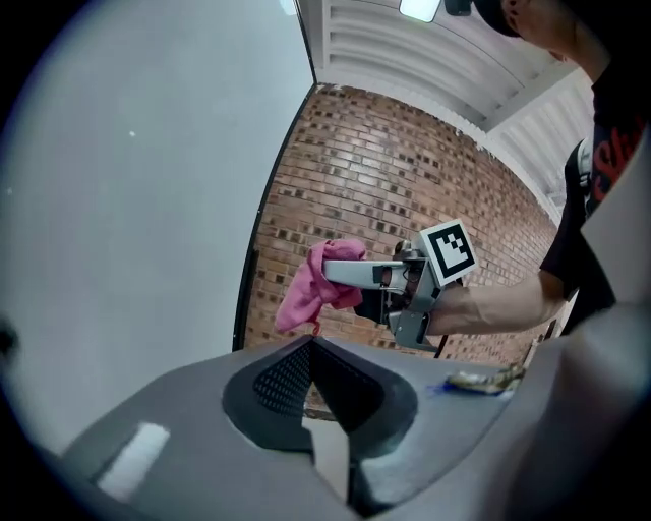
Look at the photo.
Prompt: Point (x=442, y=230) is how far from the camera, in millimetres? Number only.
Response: 158

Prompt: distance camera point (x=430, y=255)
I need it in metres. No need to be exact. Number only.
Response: 0.16

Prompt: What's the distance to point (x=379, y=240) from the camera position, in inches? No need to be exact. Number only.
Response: 33

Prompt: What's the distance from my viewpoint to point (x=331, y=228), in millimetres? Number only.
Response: 822

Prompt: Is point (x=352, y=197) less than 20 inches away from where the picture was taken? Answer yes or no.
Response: No

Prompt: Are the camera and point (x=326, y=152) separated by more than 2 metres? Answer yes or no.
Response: No

